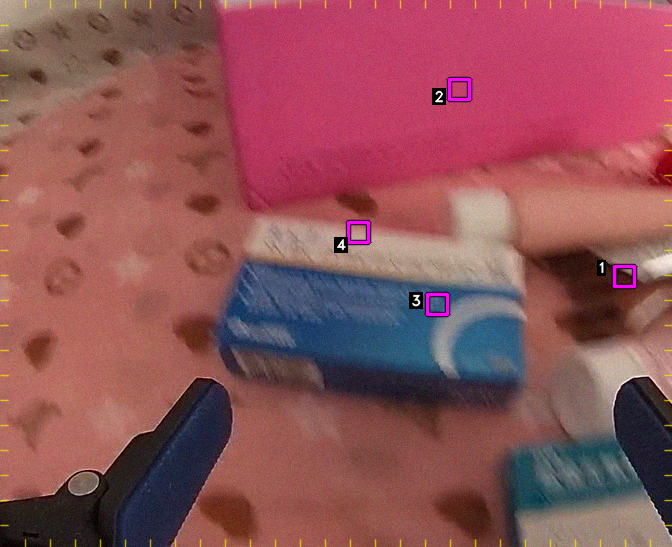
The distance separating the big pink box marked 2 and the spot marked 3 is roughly 0.106 m.
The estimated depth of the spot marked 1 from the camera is 0.177 m.
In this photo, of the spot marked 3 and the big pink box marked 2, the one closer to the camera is the spot marked 3.
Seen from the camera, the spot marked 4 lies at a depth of 0.188 m.
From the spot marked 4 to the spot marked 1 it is 0.117 m.
